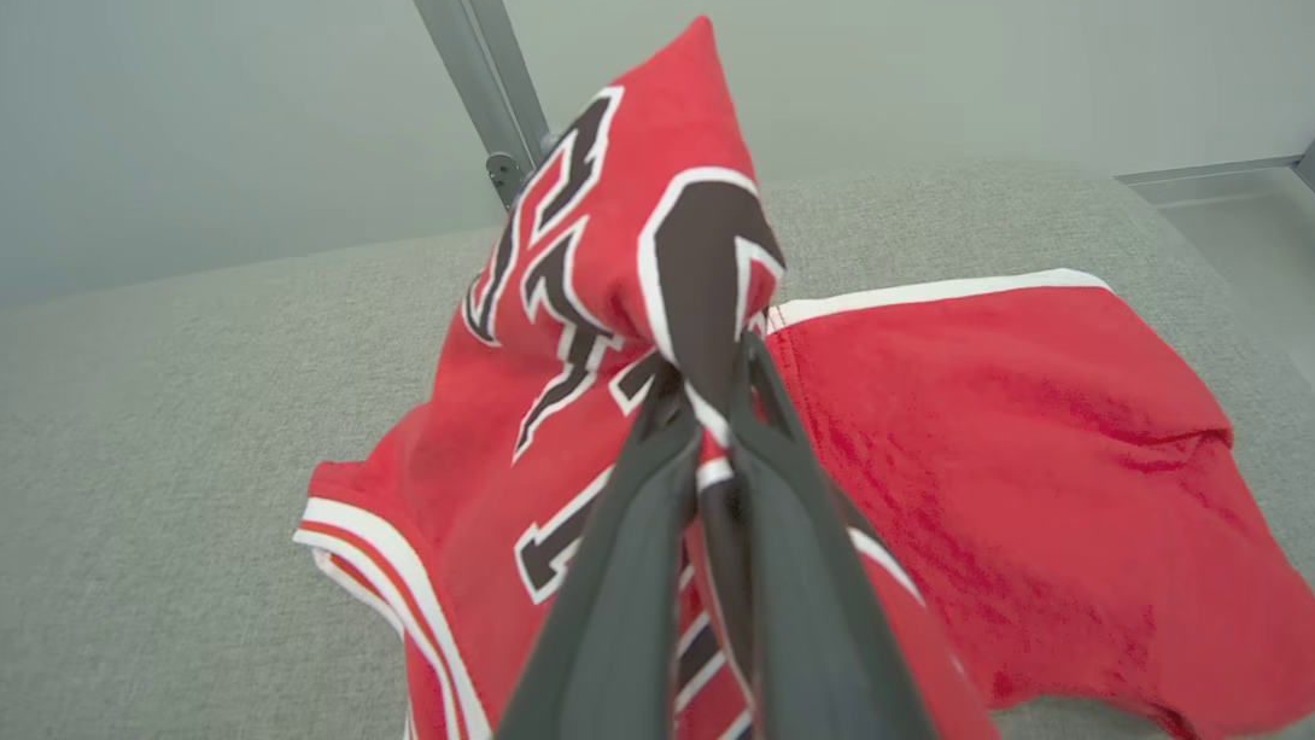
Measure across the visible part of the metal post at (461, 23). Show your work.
True size ≈ 7.6 cm
Edges: (431, 37), (503, 4)
Size in the image = √((503 - 431)² + (37 - 4)²) = 79 px
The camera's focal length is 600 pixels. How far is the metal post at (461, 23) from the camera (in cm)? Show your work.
Depth = focal length · true size / size in the image = 600 · 7.6 / 79 = 57.7 cm
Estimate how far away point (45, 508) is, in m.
0.269
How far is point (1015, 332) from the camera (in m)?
0.244
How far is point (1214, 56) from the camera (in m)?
0.628
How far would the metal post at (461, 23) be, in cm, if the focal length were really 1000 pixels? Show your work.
Depth = focal length · true size / size in the image = 1000 · 7.6 / 79 = 96.2 cm
